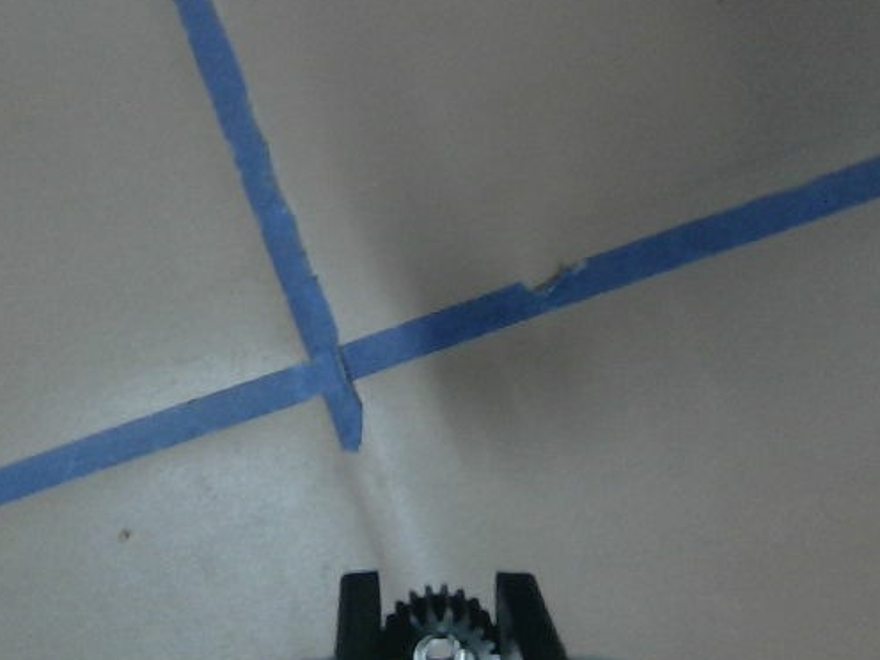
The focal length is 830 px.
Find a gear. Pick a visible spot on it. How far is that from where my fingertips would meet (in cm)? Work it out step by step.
Where the fingertips would meet: pixel (436, 625), depth ≈ 16.0 cm
Gear: pixel (440, 657), depth ≈ 13.4 cm
Forward = object depth − fingertip depth = 13.4 − 16.0 = -2.6 cm
Right of the fingertips ≈ -0.1 cm
Down from the fingertips ≈ -0.4 cm
Total distance = √(forward² + right² + down²) = √((-2.6)² + (-0.1)² + (-0.4)²) = 2.6 cm
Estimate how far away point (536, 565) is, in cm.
22.2
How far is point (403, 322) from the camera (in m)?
0.216
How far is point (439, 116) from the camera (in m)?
0.210
